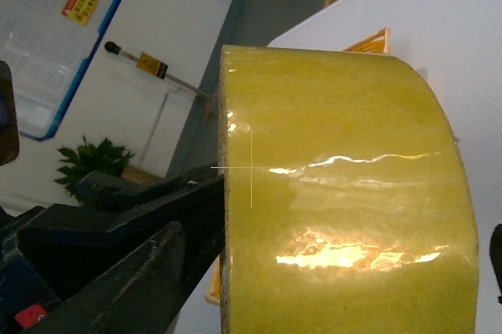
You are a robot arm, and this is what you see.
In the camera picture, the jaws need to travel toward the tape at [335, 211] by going up.
